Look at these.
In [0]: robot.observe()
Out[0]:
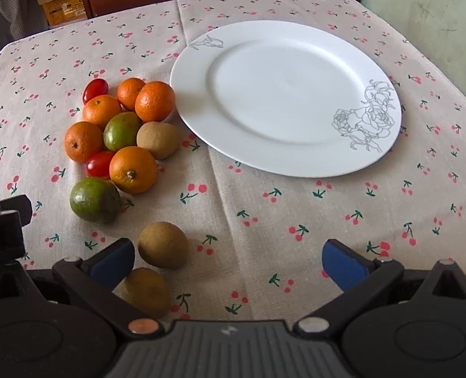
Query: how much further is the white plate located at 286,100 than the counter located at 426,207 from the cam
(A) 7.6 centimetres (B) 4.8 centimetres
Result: B
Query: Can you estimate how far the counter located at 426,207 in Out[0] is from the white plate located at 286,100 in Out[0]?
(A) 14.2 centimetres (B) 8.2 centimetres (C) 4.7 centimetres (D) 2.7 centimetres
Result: A
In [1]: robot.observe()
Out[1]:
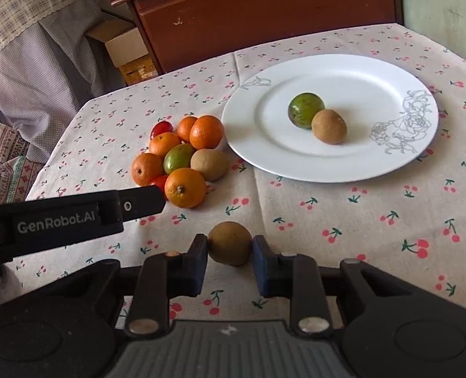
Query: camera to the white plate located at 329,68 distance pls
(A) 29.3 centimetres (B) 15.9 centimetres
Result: A
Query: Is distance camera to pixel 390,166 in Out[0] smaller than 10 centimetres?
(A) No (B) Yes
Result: A
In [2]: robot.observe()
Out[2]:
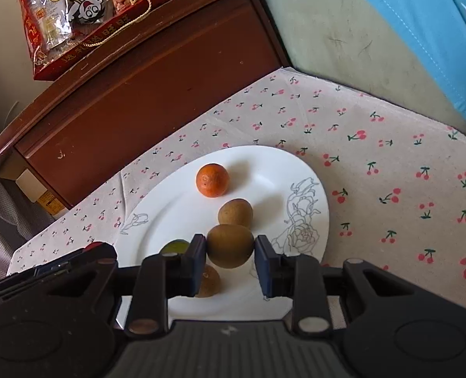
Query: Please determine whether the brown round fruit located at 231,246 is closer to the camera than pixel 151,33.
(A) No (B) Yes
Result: B
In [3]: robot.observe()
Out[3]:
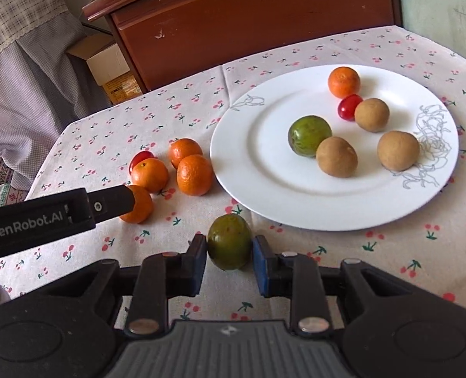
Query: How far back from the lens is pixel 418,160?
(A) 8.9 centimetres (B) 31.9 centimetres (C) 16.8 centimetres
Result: C
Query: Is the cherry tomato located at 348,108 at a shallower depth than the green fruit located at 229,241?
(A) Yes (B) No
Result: B
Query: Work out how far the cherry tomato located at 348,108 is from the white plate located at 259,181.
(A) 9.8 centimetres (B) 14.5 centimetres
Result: A
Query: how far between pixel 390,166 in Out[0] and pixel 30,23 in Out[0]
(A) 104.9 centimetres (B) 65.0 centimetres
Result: B
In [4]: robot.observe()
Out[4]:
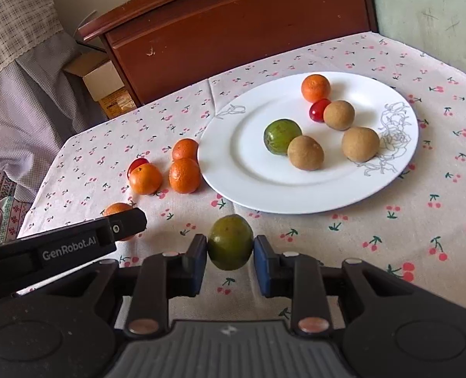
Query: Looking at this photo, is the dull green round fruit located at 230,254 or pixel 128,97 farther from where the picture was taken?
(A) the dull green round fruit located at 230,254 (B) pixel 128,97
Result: B
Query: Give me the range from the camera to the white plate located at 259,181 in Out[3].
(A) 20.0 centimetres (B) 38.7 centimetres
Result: A
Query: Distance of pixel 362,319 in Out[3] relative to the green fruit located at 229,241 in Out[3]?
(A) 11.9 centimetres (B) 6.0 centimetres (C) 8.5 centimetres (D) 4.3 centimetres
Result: C
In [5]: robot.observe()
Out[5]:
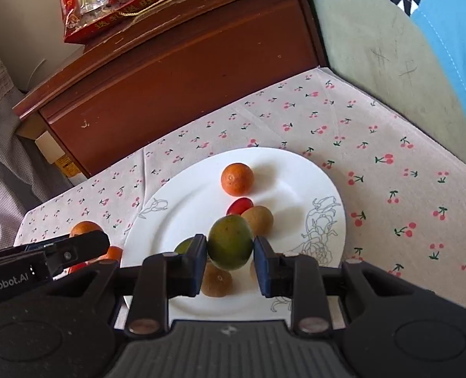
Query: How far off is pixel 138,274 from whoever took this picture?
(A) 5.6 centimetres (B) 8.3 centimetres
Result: B
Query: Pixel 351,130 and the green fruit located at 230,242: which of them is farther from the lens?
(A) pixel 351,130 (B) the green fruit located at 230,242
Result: A
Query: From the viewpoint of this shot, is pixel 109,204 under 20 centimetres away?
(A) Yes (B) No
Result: B
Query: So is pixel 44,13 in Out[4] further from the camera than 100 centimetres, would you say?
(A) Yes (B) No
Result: B
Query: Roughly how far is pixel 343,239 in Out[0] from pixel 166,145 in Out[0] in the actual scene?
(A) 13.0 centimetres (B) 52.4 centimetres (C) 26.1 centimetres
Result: A
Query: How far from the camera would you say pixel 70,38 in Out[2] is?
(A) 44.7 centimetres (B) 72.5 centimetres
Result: A
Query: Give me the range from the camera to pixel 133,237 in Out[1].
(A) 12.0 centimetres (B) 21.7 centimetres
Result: B
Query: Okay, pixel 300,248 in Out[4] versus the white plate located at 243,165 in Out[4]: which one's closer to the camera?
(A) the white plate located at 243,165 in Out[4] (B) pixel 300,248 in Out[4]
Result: B
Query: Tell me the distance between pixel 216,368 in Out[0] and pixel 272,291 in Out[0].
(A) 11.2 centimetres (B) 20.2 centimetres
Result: A
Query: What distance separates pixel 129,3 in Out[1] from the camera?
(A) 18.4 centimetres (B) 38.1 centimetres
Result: B
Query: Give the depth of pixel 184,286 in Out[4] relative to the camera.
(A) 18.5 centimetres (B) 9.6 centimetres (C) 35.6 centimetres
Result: B
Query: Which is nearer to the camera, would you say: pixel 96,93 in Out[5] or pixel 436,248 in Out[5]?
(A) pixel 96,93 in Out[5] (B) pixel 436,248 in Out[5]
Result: B
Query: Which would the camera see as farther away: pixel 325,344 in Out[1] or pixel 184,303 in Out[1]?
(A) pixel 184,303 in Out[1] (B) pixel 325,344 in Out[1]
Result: A
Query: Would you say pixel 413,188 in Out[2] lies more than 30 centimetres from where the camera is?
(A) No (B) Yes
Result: A
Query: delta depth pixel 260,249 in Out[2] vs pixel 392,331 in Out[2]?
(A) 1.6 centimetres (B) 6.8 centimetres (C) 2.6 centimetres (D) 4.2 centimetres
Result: B
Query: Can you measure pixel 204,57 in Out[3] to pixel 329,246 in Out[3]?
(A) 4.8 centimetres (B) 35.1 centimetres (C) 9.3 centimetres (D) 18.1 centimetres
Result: B
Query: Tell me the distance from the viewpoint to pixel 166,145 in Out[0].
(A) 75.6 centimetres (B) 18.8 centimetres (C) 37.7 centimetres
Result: B
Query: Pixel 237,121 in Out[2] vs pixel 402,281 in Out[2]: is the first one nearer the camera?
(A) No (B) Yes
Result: A
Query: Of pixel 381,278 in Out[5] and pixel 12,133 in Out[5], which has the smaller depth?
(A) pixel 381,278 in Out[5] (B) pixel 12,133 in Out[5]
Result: A
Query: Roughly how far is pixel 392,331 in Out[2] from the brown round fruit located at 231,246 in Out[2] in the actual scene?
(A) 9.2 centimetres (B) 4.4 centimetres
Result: A
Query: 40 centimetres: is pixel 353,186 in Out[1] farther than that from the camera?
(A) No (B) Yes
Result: A
